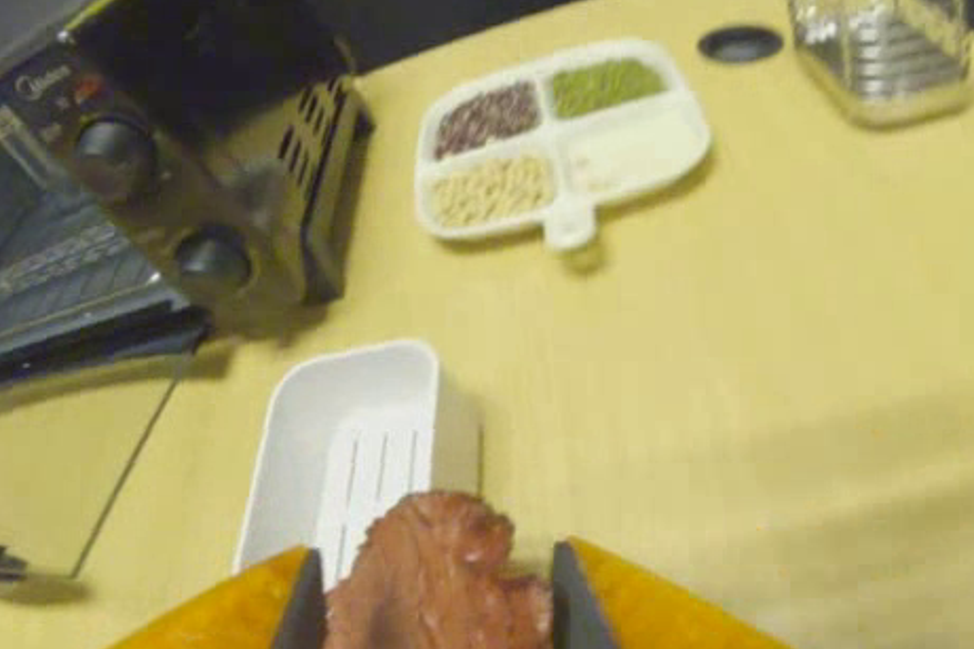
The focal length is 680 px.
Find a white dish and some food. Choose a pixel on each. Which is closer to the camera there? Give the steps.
White dish: pixel (377, 432), depth ≈ 26.2 cm
Food: pixel (489, 189), depth ≈ 35.3 cm
Comparison: 26.2 < 35.3
Closer to the camera: white dish
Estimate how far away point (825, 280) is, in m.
0.245
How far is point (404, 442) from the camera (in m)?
0.254
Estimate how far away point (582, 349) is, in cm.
27.3
